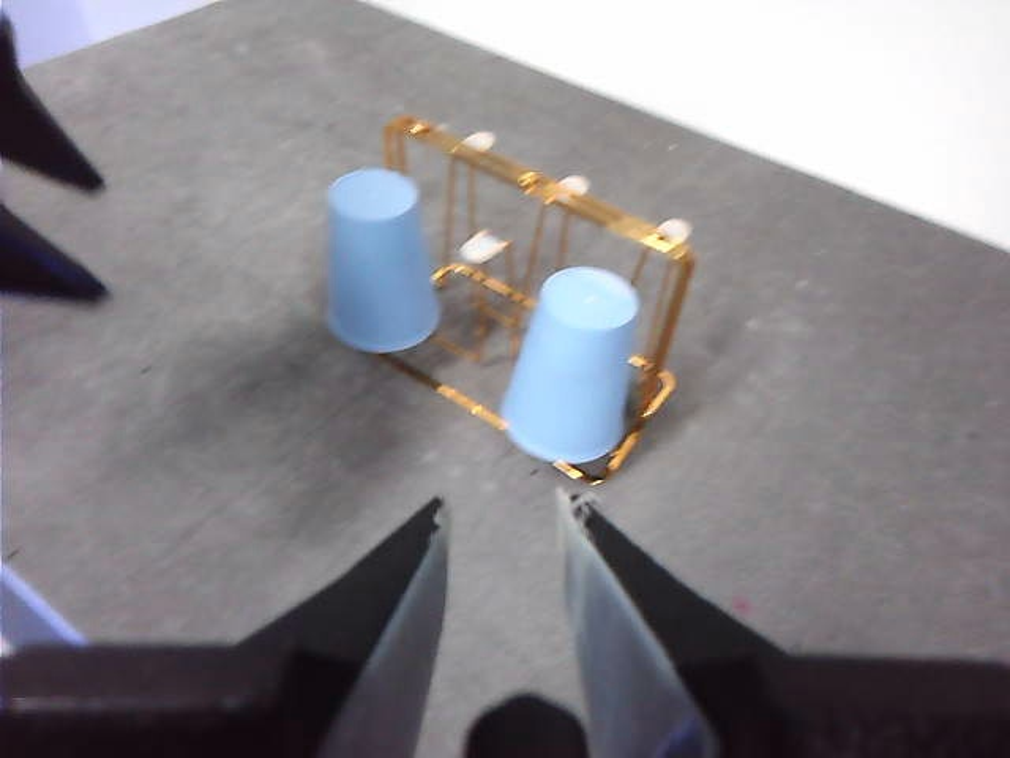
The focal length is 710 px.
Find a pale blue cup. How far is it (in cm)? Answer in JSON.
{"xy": [384, 303], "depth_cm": 47.4}
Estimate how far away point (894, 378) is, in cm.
58.4
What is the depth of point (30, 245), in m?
0.240
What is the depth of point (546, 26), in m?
0.852
